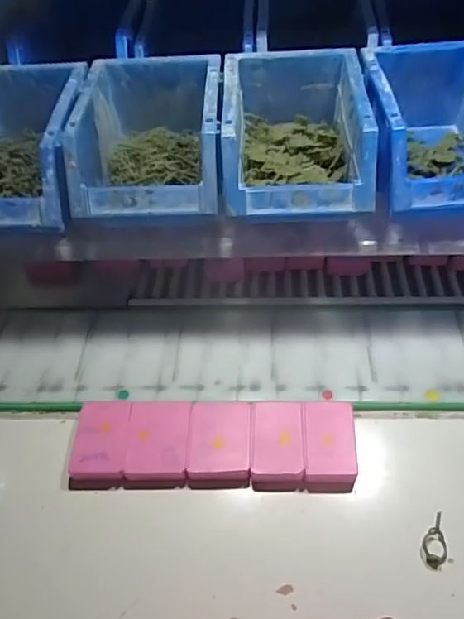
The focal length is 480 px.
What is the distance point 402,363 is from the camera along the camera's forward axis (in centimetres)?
45.4

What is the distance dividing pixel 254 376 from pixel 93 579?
218mm

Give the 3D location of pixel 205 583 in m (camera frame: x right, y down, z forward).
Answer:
(-0.020, 0.208, 0.344)

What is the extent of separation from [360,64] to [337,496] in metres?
0.39

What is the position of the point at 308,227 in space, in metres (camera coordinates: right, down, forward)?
(0.067, -0.069, 0.433)

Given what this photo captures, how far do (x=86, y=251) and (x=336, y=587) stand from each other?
347 mm

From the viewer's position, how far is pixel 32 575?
0.36m

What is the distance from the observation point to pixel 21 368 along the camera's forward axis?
478 millimetres

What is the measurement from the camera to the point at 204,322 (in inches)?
19.88

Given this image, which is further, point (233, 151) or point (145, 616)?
point (233, 151)

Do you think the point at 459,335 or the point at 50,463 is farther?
the point at 459,335

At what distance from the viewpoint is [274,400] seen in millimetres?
436

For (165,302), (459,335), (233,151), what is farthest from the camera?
(165,302)

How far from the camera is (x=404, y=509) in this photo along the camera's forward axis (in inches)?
14.48

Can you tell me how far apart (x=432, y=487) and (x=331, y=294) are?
0.757ft

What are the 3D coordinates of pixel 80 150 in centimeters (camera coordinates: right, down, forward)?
(-12.1, -12.5, 41.7)

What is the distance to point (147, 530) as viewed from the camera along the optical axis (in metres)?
0.37

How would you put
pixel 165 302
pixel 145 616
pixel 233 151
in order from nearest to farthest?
pixel 145 616 → pixel 233 151 → pixel 165 302

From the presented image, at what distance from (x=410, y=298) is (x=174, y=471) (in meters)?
0.30

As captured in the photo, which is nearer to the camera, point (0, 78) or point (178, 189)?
point (178, 189)

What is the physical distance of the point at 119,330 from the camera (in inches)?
20.12

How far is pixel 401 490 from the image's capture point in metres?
0.38

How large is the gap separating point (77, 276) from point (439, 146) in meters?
0.41
